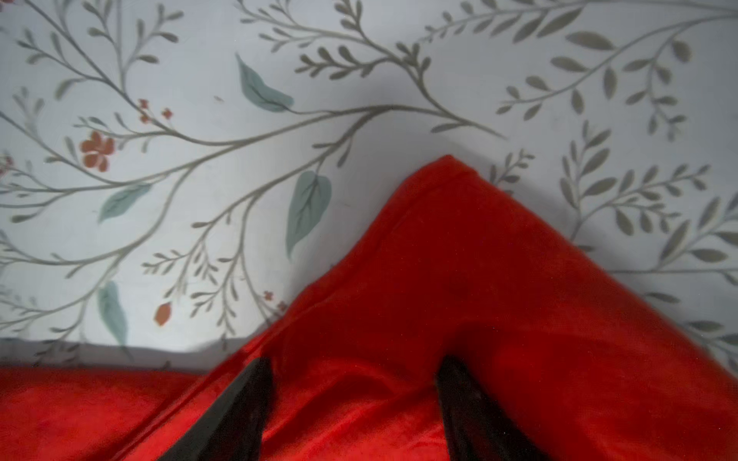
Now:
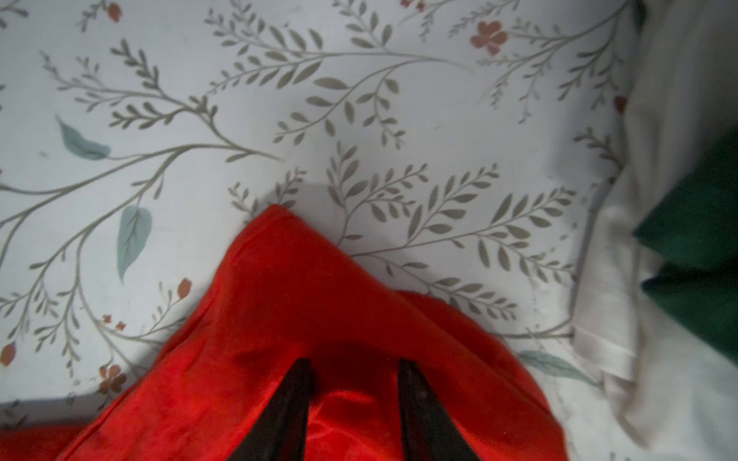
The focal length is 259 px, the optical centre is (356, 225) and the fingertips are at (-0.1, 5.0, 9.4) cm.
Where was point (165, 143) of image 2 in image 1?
[360, 99]
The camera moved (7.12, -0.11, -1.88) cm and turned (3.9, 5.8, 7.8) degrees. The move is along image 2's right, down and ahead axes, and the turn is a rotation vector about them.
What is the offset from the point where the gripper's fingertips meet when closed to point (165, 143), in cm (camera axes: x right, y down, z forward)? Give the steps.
In image 1: (360, 99)
Lens distortion: small
Without the rotation = (360, 99) rotated by (-3.9, -5.8, -7.8) degrees = (318, 122)
Shift in x = 318 − 165 = 153 px
Pixels from centre = 318 − 356 = -38 px
Depth = (focal length × move right − pixels from centre × move ahead) / shift = (259 × 7.12 − (-38) × (-1.88)) / 153 = (1844.08 − 71.44) / 153 = 1772.64 / 153 = 11.6 cm
Right of the camera ≈ -8.5 cm
Down from the camera ≈ -3.4 cm
Offset = (right, down, depth) − fingertips = (-8.5, -3.4, 11.6) − (-0.1, 5.0, 9.4) = (-8.4, -8.4, 2.2) cm
Would closing now pinch that exact spot? no
